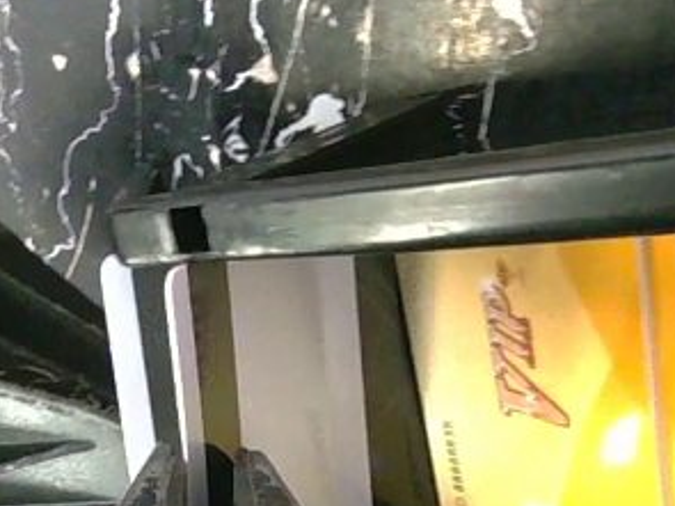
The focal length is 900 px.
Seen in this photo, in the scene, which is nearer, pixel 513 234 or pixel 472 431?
pixel 513 234

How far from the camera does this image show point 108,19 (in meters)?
0.226

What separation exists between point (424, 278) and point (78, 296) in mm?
82

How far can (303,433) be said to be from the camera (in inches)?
6.38

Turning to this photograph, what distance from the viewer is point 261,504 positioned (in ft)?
0.367

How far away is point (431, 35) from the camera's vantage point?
185mm

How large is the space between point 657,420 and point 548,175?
3.27 inches

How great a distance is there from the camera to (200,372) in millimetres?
137

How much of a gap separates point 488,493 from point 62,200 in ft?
0.475

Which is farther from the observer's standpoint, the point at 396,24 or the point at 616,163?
the point at 396,24

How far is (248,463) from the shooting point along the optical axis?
13.0 cm

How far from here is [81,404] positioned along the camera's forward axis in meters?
0.185

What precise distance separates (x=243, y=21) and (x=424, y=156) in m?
0.057

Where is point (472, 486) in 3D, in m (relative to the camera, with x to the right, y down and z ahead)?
(0.029, 0.050, 0.194)

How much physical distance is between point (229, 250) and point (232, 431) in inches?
1.30

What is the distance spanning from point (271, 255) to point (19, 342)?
106mm

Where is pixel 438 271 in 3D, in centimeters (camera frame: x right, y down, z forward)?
(2.0, 0.4, 18.7)

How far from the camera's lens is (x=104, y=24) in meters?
0.226

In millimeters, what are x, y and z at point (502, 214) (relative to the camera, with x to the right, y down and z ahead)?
(18, -4, 106)

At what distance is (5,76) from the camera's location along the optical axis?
0.823 ft

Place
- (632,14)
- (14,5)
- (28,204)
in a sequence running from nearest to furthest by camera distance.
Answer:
1. (632,14)
2. (14,5)
3. (28,204)

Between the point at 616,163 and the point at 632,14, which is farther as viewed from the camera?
the point at 632,14

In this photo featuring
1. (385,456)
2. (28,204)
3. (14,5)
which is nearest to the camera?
(385,456)
